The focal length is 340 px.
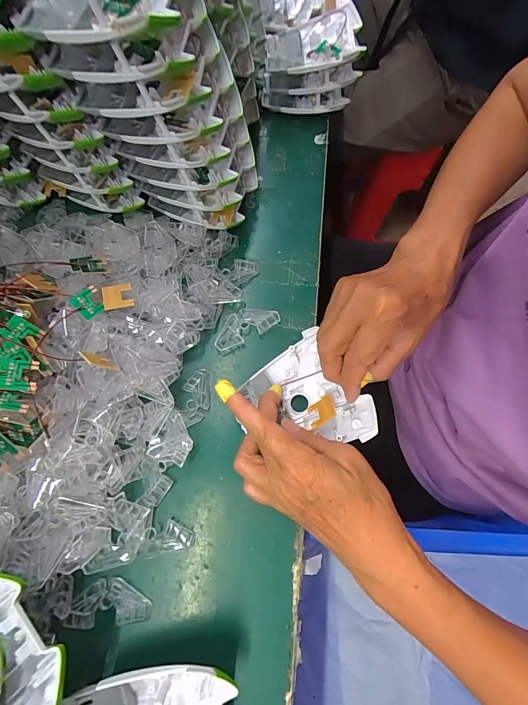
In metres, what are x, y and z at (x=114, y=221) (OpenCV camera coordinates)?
(-0.159, -0.140, 0.359)

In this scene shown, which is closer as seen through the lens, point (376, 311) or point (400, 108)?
point (376, 311)

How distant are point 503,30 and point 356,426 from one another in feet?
2.208

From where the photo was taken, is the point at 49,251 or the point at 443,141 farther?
the point at 443,141

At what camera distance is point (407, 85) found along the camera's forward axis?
0.655m

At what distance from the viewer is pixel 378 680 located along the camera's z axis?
547 mm

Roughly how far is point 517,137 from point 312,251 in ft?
0.642

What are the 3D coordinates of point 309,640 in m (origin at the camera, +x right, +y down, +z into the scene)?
(0.076, 0.481, 0.564)

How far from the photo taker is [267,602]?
0.855 feet

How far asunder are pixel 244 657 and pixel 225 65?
0.482m

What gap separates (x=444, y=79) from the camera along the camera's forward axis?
2.093 feet

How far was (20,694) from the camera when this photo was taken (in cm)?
21.2

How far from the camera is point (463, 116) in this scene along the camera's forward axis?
67.1 centimetres

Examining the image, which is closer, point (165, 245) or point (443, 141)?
point (165, 245)

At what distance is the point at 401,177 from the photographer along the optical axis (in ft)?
2.687

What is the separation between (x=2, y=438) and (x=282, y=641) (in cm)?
25.5

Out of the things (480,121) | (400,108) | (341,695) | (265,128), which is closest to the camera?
(480,121)

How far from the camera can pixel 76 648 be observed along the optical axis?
0.794ft

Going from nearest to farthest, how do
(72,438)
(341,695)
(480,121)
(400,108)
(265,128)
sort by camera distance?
(72,438) < (480,121) < (265,128) < (341,695) < (400,108)

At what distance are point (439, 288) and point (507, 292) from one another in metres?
0.070

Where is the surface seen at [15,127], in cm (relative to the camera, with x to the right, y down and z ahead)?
(-23.1, -20.9, 31.4)

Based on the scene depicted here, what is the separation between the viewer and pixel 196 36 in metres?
0.259

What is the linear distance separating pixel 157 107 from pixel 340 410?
277 millimetres
